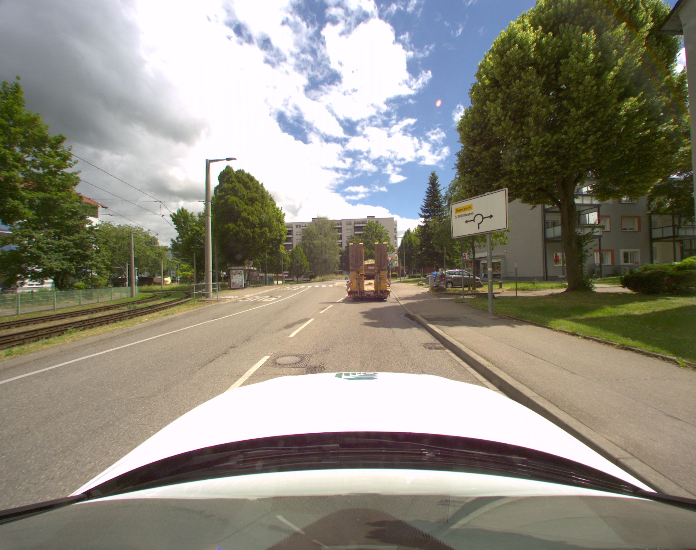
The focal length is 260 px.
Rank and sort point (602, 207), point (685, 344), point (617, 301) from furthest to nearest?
point (602, 207) > point (617, 301) > point (685, 344)

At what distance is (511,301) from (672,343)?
652 centimetres

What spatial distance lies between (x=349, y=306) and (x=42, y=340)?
33.3ft

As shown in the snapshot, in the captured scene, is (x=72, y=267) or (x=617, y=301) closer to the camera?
(x=617, y=301)

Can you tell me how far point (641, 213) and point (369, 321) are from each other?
33.7 m

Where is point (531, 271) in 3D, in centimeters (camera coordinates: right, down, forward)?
(1732, -15, 2522)

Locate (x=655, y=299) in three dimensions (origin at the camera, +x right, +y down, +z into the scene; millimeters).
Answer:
(10888, 907, 9387)

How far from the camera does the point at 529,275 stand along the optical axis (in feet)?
83.7

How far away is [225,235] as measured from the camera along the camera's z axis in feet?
94.5

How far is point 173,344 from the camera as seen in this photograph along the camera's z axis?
19.8 feet

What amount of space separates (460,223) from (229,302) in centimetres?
1324

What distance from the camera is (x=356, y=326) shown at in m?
7.94

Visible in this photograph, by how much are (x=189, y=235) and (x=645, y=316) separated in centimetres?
5646

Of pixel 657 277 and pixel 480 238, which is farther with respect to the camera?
pixel 480 238

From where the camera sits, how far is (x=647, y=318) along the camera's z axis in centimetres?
637

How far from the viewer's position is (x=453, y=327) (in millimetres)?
6872

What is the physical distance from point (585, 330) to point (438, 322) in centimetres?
325

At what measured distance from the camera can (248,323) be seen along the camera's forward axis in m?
8.59

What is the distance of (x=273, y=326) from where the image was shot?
8133 mm

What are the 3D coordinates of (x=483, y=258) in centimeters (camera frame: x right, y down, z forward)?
(1572, -182, 3137)

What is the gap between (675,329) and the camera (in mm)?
5263

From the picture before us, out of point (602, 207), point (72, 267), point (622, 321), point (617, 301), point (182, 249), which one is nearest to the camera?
point (622, 321)

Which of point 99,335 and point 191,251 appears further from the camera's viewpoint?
point 191,251
